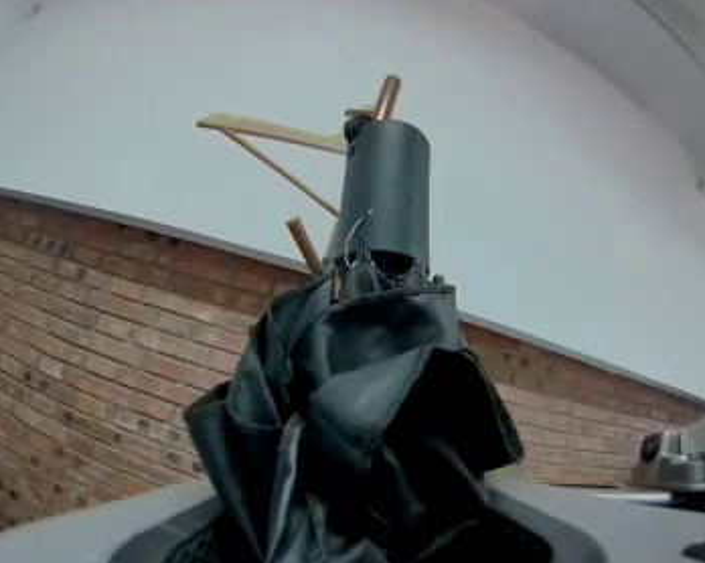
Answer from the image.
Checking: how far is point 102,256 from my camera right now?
773 mm.
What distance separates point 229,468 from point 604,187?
1462 mm.
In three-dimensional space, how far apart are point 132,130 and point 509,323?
1196 mm.
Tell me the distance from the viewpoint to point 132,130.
745 mm.
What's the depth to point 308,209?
759 mm.
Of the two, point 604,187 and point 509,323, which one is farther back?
Point 604,187.
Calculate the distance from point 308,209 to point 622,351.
1124 mm.
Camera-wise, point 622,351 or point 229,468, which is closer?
Point 229,468.
